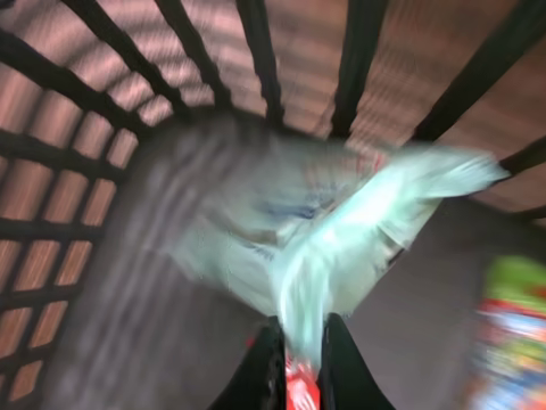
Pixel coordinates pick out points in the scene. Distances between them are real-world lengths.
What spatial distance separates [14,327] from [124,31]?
14.8 cm

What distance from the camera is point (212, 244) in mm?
221

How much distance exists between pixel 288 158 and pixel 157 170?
3.13 inches

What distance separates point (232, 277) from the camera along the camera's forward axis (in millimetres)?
216

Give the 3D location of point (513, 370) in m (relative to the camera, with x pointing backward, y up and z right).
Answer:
(-0.173, -0.083, 0.120)

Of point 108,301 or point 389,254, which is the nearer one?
point 389,254

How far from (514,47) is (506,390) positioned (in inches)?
6.65

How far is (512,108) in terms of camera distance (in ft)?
0.34

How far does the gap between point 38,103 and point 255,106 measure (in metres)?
0.09

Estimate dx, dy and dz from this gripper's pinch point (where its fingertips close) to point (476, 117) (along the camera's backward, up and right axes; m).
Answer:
(-0.022, 0.063, 0.060)

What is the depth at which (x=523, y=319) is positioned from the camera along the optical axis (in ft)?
0.58

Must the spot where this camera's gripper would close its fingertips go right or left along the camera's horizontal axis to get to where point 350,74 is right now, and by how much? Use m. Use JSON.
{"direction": "right", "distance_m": 0.019}

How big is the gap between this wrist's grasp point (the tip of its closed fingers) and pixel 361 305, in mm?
118

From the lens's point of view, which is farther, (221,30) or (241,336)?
(241,336)

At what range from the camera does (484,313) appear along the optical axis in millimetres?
188

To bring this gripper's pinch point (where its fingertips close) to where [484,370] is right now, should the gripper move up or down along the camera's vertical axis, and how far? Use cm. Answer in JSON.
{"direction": "down", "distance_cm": 5.2}

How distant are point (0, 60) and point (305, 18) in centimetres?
10.6

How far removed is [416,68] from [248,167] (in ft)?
0.42

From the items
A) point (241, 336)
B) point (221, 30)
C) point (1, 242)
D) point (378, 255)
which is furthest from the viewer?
point (241, 336)

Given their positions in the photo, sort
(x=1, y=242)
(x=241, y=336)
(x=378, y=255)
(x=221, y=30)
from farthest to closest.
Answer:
(x=241, y=336) → (x=378, y=255) → (x=1, y=242) → (x=221, y=30)

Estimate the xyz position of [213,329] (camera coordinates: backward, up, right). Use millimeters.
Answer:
(-219, -73, -34)

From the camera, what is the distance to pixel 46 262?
19.0 centimetres

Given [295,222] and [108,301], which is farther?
[108,301]

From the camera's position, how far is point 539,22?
72 millimetres

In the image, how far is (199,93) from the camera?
0.658 feet

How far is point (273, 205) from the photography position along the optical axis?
0.21 meters

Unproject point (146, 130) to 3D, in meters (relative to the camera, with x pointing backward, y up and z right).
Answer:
(-0.214, 0.042, -0.071)
